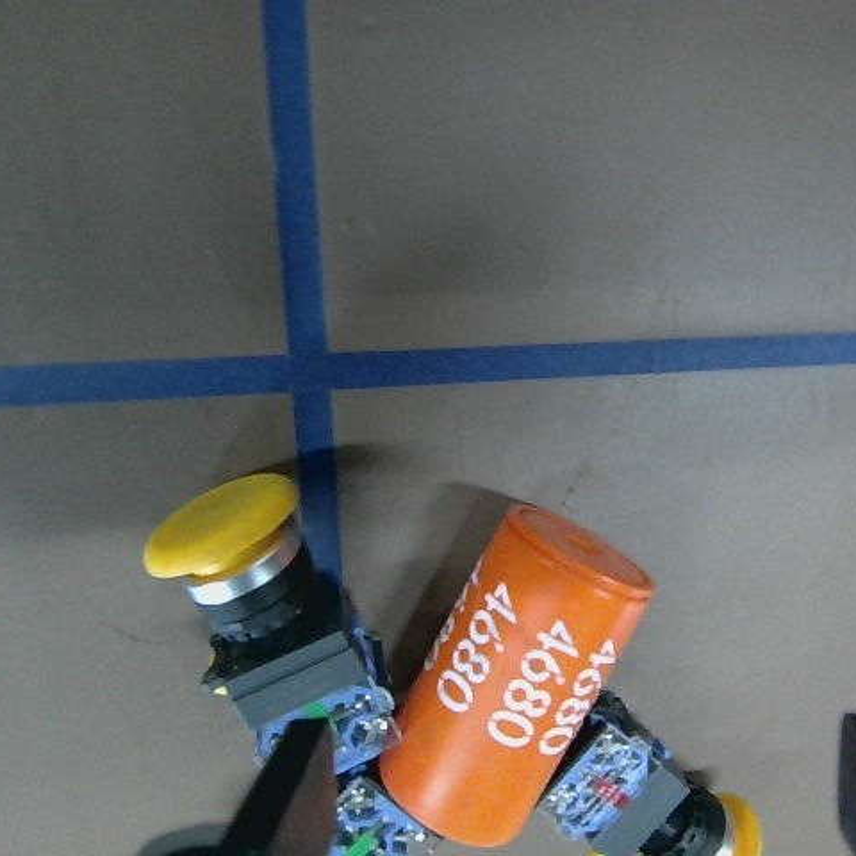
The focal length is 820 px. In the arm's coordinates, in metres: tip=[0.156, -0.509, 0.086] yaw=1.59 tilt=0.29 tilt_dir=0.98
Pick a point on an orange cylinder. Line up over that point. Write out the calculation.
Orange cylinder: pixel (523, 705)
Going straight down, the gripper lands at: (535, 621)
Offset right in the picture ≈ -0.003 m
Offset up in the picture ≈ -0.022 m
Picture right, in the arm's axes = (cos(yaw), sin(yaw)) = (cos(1.59), sin(1.59)) = (-0.019, 1.000)
Picture up, in the arm's axes = (-sin(yaw), cos(yaw)) = (-1.000, -0.019)
Move = offset right * picture right + offset up * picture up = -0.003 * (-0.019, 1.000) + (-0.022) * (-1.000, -0.019) = (0.022, -0.003) m
New position = tip + move = (0.156, -0.509) + (0.022, -0.003) = (0.178, -0.512) m
Distance to move = sqrt(0.022^2 + (-0.003)^2) = 0.022 m
Lined up to begin with (within 0.02 m)? 0.022 >= 0.02, so no
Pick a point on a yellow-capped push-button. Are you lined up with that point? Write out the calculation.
Yellow-capped push-button: pixel (633, 794)
Going straight down, the gripper lands at: (535, 621)
Offset right in the picture ≈ 0.033 m
Offset up in the picture ≈ -0.068 m
Picture right, in the arm's axes = (cos(yaw), sin(yaw)) = (cos(1.59), sin(1.59)) = (-0.019, 1.000)
Picture up, in the arm's axes = (-sin(yaw), cos(yaw)) = (-1.000, -0.019)
Move = offset right * picture right + offset up * picture up = 0.033 * (-0.019, 1.000) + (-0.068) * (-1.000, -0.019) = (0.067, 0.034) m
New position = tip + move = (0.156, -0.509) + (0.067, 0.034) = (0.223, -0.475) m
Distance to move = sqrt(0.067^2 + 0.034^2) = 0.075 m
Lined up (within 0.02 m)? 0.075 >= 0.02, so no
